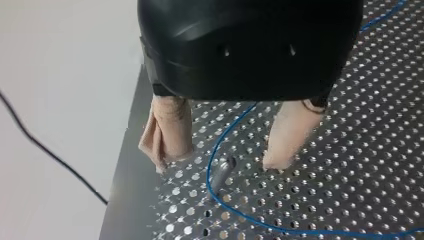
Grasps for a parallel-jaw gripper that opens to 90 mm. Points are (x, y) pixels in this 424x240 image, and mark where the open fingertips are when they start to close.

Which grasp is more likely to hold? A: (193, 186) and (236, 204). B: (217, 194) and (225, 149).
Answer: B

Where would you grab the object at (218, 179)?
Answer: [[201, 165], [243, 182]]

